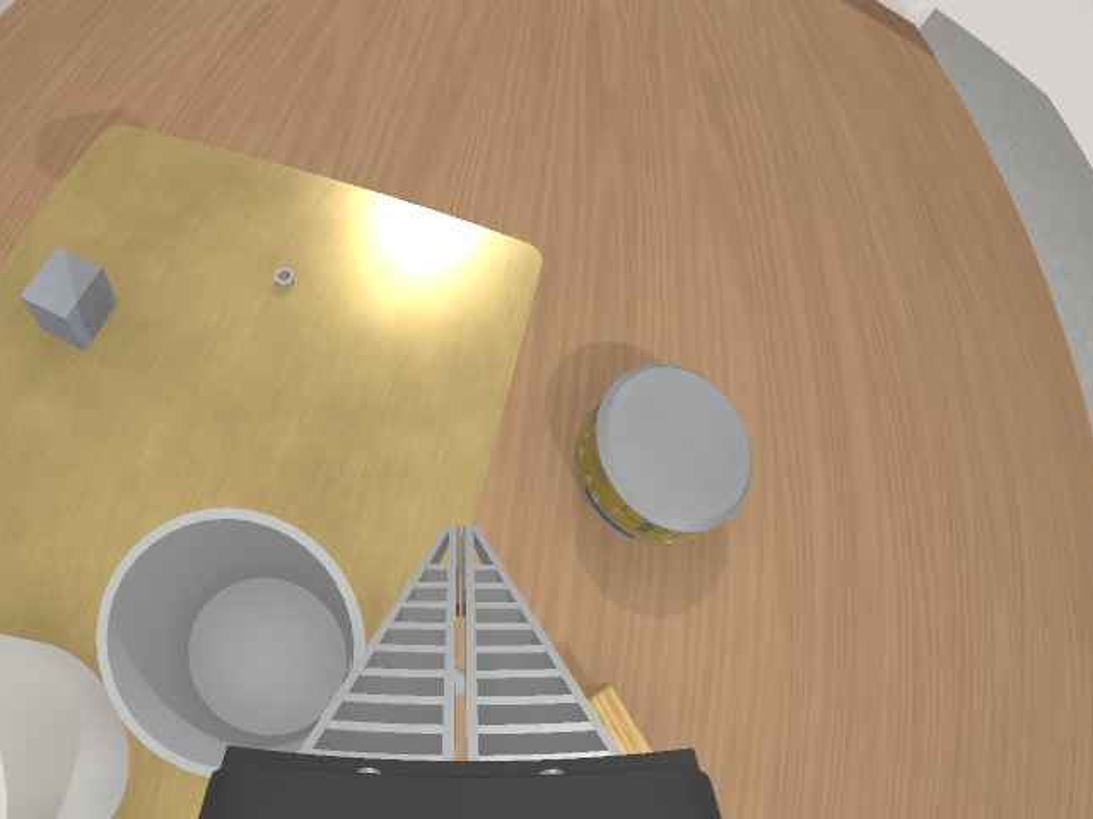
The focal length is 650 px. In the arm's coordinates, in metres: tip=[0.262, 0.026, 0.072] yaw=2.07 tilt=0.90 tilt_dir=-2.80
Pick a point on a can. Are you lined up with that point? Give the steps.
Can: pixel (663, 454)
Where the gripper would land if lowered straight down: (422, 576)
Error right in the image ≈ 0.103 m
Error up in the image ≈ 0.052 m
Image right, in the arm's axes = (cos(yaw), sin(yaw)) = (cos(2.07), sin(2.07)) = (-0.479, 0.878)
Image up, in the arm's axes = (-sin(yaw), cos(yaw)) = (-0.878, -0.479)
Move = error right × image right + error up × image up = 0.103 × (-0.479, 0.878) + 0.052 × (-0.878, -0.479) = (-0.095, 0.066) m
New position = tip + move = (0.262, 0.026) + (-0.095, 0.066) = (0.167, 0.092) m
Length of the move = √((-0.095)² + 0.066²) = 0.116 m
Lined up (within 0.02 m)? 0.116 ≥ 0.02, so no
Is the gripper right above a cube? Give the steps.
Cube: pixel (70, 297)
Where the gripper would land if lowered straight down: (422, 576)
Error right in the image ≈ -0.173 m
Error up in the image ≈ 0.106 m
Image right, in the arm's axes = (cos(yaw), sin(yaw)) = (cos(2.07), sin(2.07)) = (-0.479, 0.878)
Image up, in the arm's axes = (-sin(yaw), cos(yaw)) = (-0.878, -0.479)
Move = error right × image right + error up × image up = -0.173 × (-0.479, 0.878) + 0.106 × (-0.878, -0.479) = (-0.010, -0.203) m
New position = tip + move = (0.262, 0.026) + (-0.010, -0.203) = (0.252, -0.177) m
Length of the move = √((-0.010)² + (-0.203)²) = 0.203 m
Lined up (within 0.02 m)? 0.203 ≥ 0.02, so no
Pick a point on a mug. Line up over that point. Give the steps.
Mug: pixel (227, 637)
Where the gripper would land if lowered straight down: (422, 576)
Error right in the image ≈ -0.081 m
Error up in the image ≈ -0.032 m
Image right, in the arm's axes = (cos(yaw), sin(yaw)) = (cos(2.07), sin(2.07)) = (-0.479, 0.878)
Image up, in the arm's axes = (-sin(yaw), cos(yaw)) = (-0.878, -0.479)
Move = error right × image right + error up × image up = -0.081 × (-0.479, 0.878) + (-0.032) × (-0.878, -0.479) = (0.067, -0.056) m
New position = tip + move = (0.262, 0.026) + (0.067, -0.056) = (0.329, -0.030) m
Length of the move = √(0.067² + (-0.056)²) = 0.087 m
Lined up before moving (within 0.02 m)? 0.087 ≥ 0.02, so no
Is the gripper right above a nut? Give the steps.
Nut: pixel (284, 273)
Where the gripper would land if lowered straight down: (422, 576)
Error right in the image ≈ -0.077 m
Error up in the image ≈ 0.147 m
Image right, in the arm's axes = (cos(yaw), sin(yaw)) = (cos(2.07), sin(2.07)) = (-0.479, 0.878)
Image up, in the arm's axes = (-sin(yaw), cos(yaw)) = (-0.878, -0.479)
Move = error right × image right + error up × image up = -0.077 × (-0.479, 0.878) + 0.147 × (-0.878, -0.479) = (-0.092, -0.138) m
New position = tip + move = (0.262, 0.026) + (-0.092, -0.138) = (0.170, -0.112) m
Length of the move = √((-0.092)² + (-0.138)²) = 0.166 m
Lined up (within 0.02 m)? 0.166 ≥ 0.02, so no
